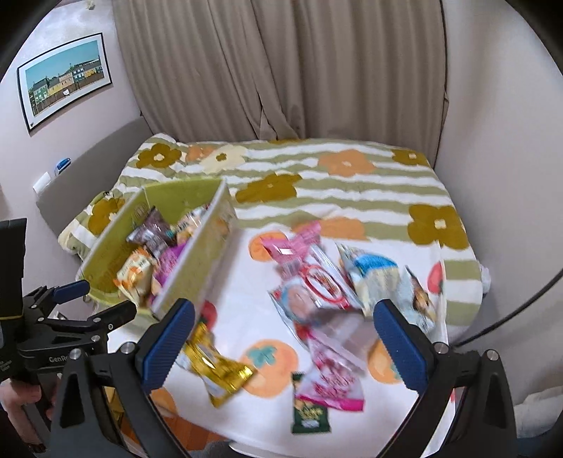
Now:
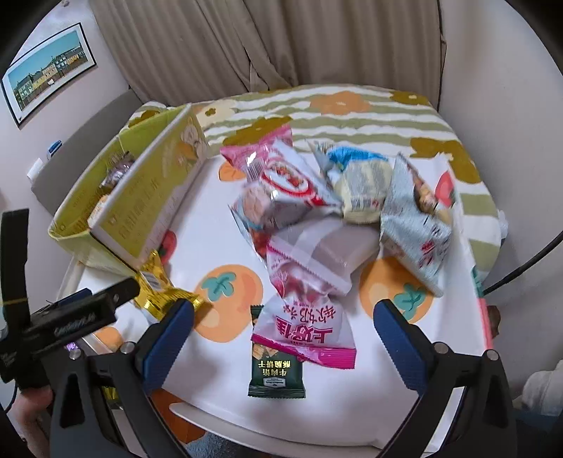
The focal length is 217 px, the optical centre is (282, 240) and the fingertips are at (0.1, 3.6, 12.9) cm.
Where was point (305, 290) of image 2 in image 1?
[336, 367]
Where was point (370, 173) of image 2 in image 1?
[384, 280]
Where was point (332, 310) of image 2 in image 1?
[353, 378]
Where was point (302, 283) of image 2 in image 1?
[334, 362]
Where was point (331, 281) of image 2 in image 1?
[354, 362]
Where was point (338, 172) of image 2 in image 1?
[359, 275]
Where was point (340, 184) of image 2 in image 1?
[361, 288]
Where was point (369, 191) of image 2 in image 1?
[382, 294]
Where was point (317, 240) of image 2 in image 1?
[347, 335]
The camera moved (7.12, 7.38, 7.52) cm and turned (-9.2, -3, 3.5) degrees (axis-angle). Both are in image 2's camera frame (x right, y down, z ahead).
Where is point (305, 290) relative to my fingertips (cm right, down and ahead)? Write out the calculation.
In image 1: (336, 367)
Lens distortion: too large to triangulate
Depth by eye ~ 17.9 cm
Right of the camera = (x - centre x) * depth / focal length = (305 - 282) * 17.9 / 217 = 1.9 cm
Down from the camera = (y - centre y) * depth / focal length = (290 - 240) * 17.9 / 217 = 4.1 cm
From the fingertips = (right, down, depth) - fingertips = (1.9, 4.1, 17.9) - (0.1, 3.6, 12.9) = (1.8, 0.5, 5.0) cm
Between the fingers? no
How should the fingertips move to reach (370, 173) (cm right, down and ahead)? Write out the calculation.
In image 1: (384, 280)
Lens distortion: too large to triangulate
Depth by eye ~ 21.2 cm
Right of the camera ~ 9.6 cm
Down from the camera ~ -7.3 cm
From the fingertips = (right, down, depth) - fingertips = (9.6, -7.3, 21.2) - (0.1, 3.6, 12.9) = (9.5, -10.9, 8.3) cm
Between the fingers? no
